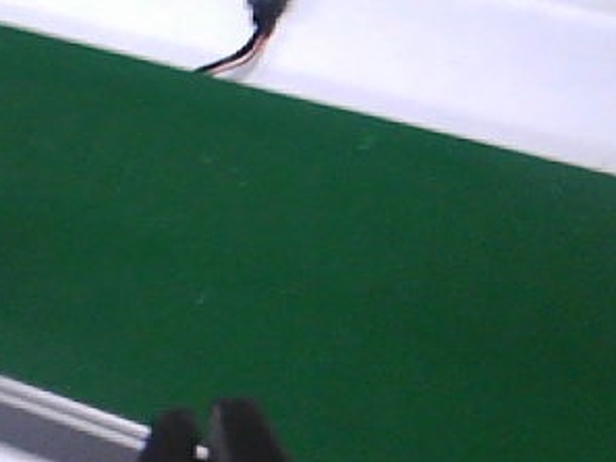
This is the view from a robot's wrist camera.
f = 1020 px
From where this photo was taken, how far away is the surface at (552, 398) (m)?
0.328 m
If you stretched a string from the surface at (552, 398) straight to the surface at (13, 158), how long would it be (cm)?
20.7 cm
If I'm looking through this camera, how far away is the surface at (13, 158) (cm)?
37.5 cm
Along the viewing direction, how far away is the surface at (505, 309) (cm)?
34.5 cm
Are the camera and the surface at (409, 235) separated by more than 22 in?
nope
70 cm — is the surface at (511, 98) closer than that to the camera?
yep
